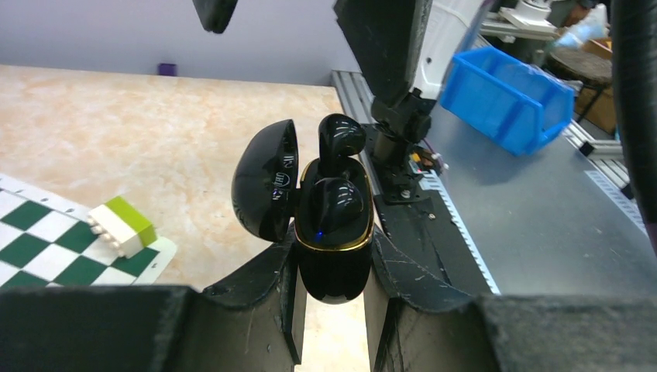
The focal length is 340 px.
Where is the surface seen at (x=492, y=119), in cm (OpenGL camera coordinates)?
(32.0, 13.4, -67.4)

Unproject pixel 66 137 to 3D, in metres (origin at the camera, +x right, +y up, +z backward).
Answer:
(-0.406, 0.074, -0.502)

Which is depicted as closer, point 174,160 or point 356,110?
point 174,160

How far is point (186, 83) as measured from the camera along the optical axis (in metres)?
0.658

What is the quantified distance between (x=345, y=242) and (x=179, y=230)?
0.381 m

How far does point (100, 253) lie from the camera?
1.258 feet

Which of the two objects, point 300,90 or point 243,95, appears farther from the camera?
point 300,90

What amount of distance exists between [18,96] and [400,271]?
28.64 inches

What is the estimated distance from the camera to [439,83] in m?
0.455

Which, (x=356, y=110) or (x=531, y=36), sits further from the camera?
(x=531, y=36)

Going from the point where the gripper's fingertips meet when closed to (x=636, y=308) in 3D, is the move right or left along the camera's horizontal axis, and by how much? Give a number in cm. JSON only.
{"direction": "right", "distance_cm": 3.0}

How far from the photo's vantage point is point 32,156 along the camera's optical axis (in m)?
0.465

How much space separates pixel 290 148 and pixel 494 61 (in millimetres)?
806

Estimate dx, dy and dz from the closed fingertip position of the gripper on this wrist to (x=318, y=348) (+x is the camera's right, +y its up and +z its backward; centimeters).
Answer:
(-1.6, -15.4, -20.6)

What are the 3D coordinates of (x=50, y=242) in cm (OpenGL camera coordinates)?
(-32.7, -6.6, -38.2)

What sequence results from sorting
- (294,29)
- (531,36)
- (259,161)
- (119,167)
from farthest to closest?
(531,36) > (294,29) > (119,167) > (259,161)

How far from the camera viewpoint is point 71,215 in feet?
1.348

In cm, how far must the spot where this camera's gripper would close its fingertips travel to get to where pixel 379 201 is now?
37.7

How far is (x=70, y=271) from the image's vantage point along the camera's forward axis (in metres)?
0.363

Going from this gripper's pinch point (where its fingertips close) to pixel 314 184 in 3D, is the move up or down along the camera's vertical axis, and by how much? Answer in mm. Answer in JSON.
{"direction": "up", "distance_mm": 20}

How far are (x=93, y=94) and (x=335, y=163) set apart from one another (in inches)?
25.65

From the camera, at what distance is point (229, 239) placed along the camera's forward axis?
16.90 inches

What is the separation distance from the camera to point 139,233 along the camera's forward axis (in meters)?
0.378

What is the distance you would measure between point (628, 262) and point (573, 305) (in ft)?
2.176

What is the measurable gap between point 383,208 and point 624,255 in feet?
1.300

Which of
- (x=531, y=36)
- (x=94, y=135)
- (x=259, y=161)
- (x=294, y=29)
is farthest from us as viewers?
(x=531, y=36)

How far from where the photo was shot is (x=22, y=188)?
42.5 cm
